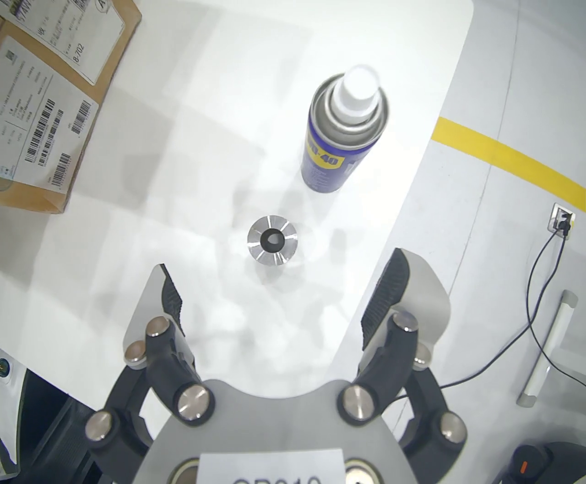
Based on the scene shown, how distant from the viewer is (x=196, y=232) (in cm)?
22.0

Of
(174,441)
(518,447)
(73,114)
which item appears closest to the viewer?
(174,441)

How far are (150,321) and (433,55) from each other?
332 mm

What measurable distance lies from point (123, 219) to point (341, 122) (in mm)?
231

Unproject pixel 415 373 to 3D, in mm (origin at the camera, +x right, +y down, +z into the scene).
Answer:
(43, 47, 76)

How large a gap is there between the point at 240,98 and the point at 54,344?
331 mm

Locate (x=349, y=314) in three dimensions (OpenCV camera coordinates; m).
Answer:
(0.057, 0.073, 0.217)

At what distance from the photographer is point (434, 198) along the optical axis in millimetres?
788

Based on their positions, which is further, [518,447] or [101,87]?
[518,447]

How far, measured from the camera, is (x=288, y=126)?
0.22 m

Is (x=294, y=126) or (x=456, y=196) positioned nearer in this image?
(x=294, y=126)

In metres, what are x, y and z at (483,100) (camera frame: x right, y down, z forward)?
(0.782, -0.575, 0.837)

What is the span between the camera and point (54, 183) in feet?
0.67

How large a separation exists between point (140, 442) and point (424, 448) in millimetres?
83

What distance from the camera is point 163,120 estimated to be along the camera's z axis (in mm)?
221

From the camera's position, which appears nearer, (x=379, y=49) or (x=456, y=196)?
(x=379, y=49)

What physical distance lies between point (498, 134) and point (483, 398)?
104.4 centimetres

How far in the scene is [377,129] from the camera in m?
0.12

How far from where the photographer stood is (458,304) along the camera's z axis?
0.80 metres

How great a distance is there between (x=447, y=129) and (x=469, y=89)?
0.23 m

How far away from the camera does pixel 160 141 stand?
22.1cm

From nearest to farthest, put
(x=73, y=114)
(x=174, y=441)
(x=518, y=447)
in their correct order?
1. (x=174, y=441)
2. (x=73, y=114)
3. (x=518, y=447)

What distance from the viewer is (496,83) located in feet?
2.76
